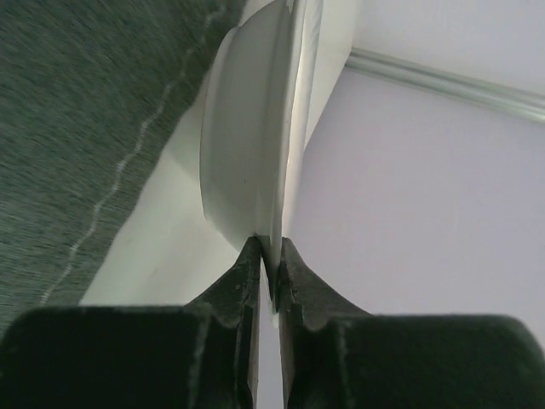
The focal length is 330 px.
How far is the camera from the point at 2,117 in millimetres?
101

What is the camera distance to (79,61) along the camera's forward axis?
4.64 inches

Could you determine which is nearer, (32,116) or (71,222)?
(32,116)

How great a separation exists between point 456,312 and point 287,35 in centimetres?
48.8

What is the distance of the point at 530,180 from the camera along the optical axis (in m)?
0.509

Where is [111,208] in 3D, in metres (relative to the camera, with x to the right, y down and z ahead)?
(-0.079, 0.002, 0.160)

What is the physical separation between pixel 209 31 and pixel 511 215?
1.689 ft

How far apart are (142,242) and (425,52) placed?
1.788 ft

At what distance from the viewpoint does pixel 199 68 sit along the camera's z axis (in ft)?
0.609

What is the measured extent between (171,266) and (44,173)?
0.133m

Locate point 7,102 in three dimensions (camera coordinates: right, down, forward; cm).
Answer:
(-8.2, -3.1, 10.1)

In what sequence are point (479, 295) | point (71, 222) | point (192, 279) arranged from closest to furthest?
point (71, 222) < point (192, 279) < point (479, 295)

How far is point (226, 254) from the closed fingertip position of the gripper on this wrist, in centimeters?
20.7

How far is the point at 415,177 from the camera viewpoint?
530 millimetres

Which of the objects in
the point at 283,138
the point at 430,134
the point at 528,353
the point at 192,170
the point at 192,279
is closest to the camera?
the point at 528,353

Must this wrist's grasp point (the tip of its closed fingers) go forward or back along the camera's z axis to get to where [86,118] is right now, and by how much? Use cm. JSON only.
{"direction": "back", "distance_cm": 2.0}

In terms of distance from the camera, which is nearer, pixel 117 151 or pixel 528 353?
pixel 528 353

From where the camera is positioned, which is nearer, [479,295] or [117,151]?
[117,151]

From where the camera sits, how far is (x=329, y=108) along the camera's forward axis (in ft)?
1.909

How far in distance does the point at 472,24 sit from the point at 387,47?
13.1 cm

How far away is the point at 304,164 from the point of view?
55.4 cm

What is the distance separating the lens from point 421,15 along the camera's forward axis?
486 mm

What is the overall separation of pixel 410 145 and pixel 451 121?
3.34 inches

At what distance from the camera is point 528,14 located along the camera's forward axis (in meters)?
0.426

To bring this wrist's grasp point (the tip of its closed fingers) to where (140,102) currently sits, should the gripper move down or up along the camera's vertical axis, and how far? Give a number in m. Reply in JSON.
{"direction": "up", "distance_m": 0.064}

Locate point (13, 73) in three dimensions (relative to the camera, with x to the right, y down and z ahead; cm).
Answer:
(-7.9, -4.0, 10.0)

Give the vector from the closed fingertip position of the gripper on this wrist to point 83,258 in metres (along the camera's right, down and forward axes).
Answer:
(-0.088, 0.009, 0.005)
